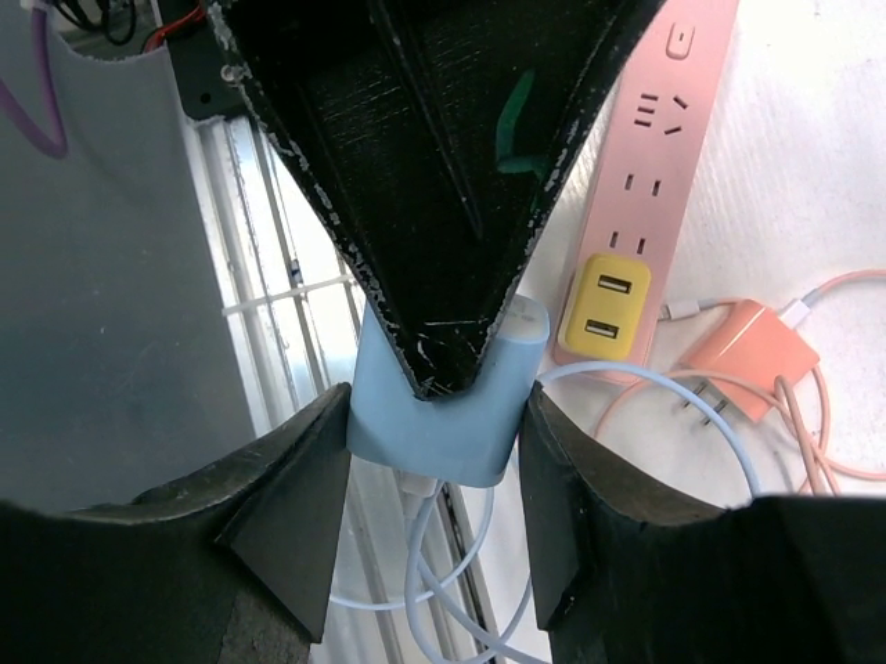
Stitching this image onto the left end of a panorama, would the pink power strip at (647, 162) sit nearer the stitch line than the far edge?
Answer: yes
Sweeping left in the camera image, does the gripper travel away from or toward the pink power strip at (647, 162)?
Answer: away from
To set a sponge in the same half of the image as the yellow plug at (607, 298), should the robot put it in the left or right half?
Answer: right
